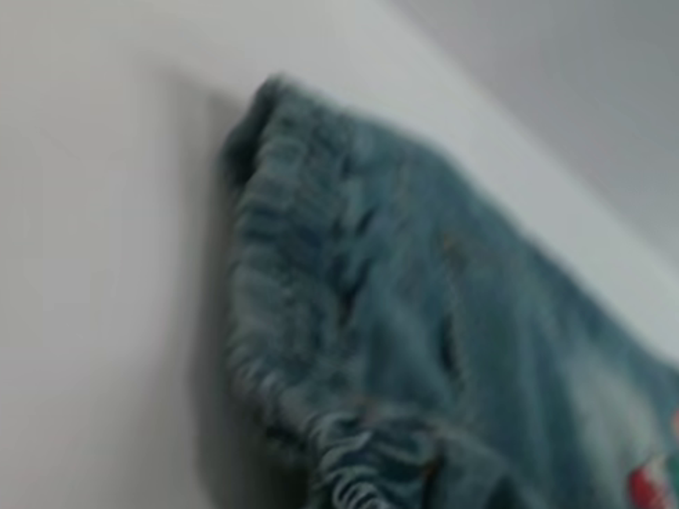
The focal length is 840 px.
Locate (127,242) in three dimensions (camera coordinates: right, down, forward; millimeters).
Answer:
(-53, -3, 213)

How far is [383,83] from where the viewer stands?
0.365 meters

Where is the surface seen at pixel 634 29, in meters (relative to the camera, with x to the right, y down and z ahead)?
(0.175, -0.134, 0.502)

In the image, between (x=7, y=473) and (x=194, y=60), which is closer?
(x=7, y=473)

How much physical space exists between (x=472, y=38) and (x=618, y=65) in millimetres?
104

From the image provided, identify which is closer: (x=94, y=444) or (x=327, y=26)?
(x=94, y=444)

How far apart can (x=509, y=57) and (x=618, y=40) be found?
0.066 m

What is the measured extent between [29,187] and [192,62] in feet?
0.282

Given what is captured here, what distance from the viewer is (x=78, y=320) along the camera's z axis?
19.2 centimetres

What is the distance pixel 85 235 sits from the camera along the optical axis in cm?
20.3

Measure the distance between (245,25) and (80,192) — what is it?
0.113 metres

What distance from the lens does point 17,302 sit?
182 millimetres

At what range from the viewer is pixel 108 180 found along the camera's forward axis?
21.7cm

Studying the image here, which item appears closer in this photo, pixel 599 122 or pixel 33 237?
pixel 33 237

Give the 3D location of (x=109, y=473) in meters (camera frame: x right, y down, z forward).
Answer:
(-0.049, 0.047, 0.184)

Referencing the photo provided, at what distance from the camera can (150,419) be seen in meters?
0.198

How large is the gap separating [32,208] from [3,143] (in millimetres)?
17

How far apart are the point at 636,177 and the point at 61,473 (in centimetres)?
55.2

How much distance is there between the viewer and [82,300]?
7.68 inches

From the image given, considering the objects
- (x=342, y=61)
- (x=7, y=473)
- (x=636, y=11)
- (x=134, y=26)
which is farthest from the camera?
(x=636, y=11)

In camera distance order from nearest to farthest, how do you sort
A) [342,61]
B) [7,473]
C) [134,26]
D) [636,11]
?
1. [7,473]
2. [134,26]
3. [342,61]
4. [636,11]

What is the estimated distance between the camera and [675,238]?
71.7 cm

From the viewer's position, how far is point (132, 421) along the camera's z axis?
0.194 m
